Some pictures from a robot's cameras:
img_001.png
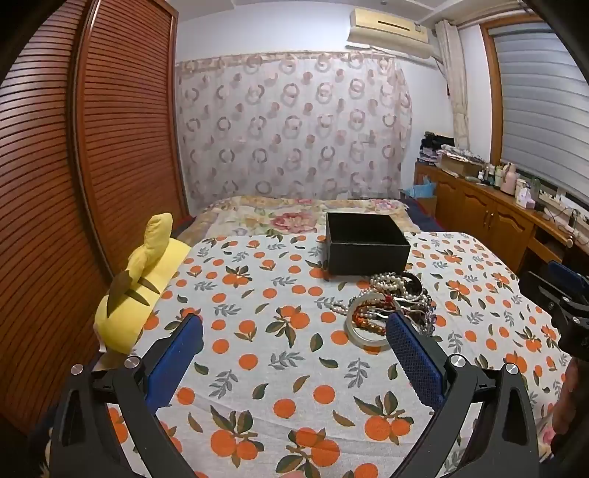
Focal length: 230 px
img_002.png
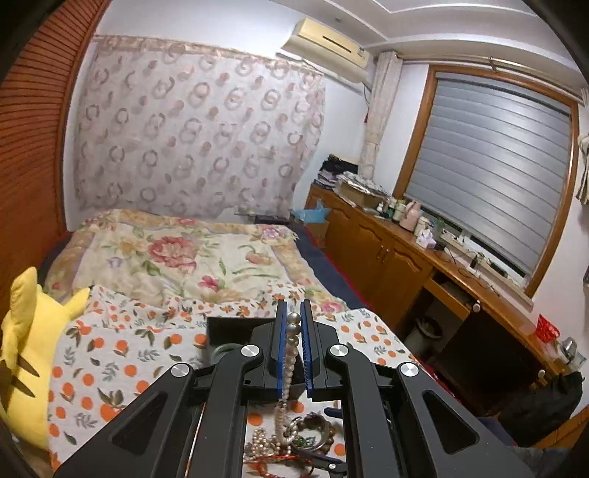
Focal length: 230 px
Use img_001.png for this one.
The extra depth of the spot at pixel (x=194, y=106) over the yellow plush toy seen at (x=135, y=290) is 126.8cm.
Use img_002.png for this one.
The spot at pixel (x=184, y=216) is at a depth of 191.7cm.
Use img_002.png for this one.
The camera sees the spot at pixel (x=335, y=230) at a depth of 201.2cm.
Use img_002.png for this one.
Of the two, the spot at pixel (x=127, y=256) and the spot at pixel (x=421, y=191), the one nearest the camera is the spot at pixel (x=127, y=256).
